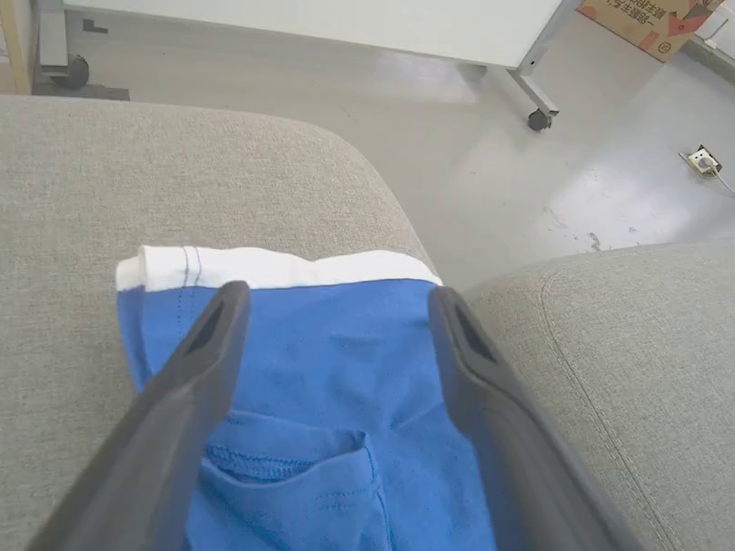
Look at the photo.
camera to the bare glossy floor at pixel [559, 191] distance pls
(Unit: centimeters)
115.1
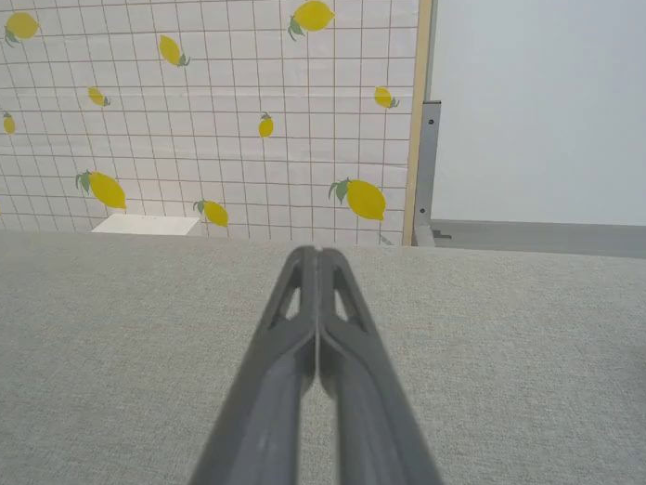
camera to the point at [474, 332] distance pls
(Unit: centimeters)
33.2
